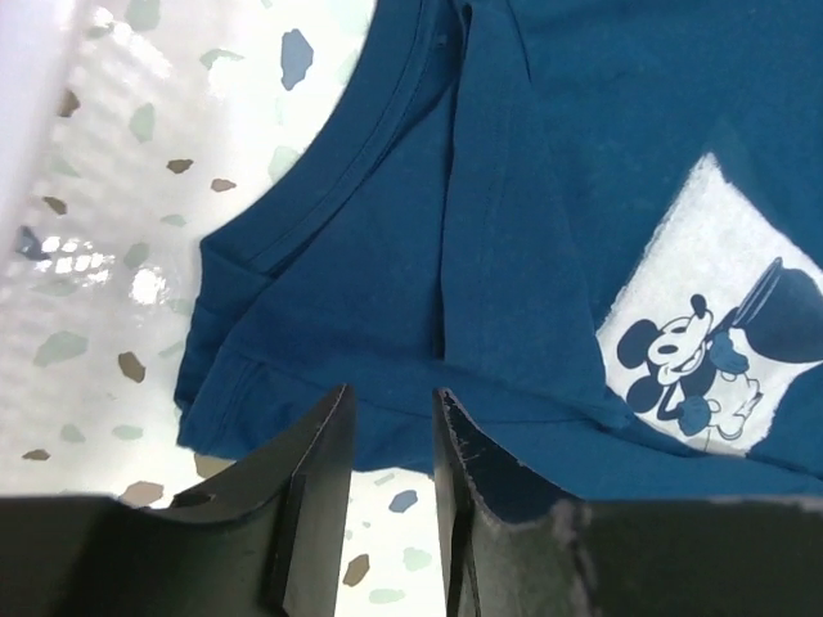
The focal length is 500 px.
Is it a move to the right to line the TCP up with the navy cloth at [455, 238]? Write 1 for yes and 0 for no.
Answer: 1
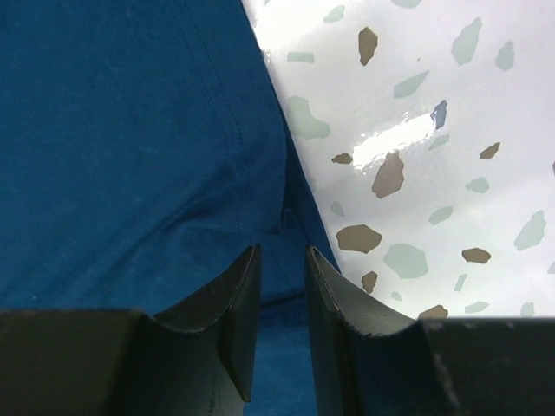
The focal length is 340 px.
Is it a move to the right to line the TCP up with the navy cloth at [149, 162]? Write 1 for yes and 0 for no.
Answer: 0
